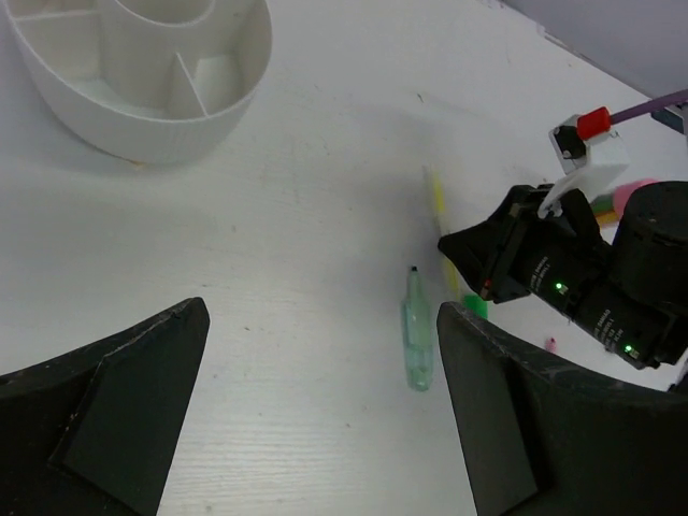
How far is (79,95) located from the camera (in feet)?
0.741

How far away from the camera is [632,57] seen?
2.207ft

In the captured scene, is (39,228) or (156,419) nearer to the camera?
(156,419)

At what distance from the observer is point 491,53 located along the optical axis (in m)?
0.529

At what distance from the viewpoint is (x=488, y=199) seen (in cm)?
48.4

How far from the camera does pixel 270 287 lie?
35.0cm

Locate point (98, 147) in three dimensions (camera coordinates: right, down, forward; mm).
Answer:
(-175, -84, 308)

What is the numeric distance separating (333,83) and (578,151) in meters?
0.231

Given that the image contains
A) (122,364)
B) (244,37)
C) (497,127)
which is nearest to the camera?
(122,364)

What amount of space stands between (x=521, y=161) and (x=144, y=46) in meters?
0.443

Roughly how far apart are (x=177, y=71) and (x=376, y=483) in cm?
35.4

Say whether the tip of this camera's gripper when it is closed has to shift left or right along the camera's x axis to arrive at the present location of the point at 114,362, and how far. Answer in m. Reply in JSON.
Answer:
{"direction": "left", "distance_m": 0.043}

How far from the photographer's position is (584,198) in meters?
0.300

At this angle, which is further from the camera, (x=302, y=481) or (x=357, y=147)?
(x=357, y=147)

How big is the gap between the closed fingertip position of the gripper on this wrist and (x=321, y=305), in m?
0.221

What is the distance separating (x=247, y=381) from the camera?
0.330 m

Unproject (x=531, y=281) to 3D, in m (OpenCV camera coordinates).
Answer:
(0.153, 0.015, 0.329)

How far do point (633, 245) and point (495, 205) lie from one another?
0.819 feet

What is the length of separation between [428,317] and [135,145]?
286 millimetres

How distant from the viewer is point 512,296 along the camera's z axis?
366 millimetres

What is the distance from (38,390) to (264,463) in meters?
0.289

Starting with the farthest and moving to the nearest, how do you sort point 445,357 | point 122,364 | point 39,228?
point 39,228, point 445,357, point 122,364

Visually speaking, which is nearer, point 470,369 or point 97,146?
point 470,369

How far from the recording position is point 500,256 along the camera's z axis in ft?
1.108

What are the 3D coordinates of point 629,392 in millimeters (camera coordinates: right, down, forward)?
(47, 21, 67)

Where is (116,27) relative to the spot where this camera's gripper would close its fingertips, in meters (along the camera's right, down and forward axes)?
(-0.115, -0.146, 0.080)

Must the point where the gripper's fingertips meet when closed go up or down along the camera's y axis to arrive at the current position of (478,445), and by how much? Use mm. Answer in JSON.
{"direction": "down", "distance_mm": 30}
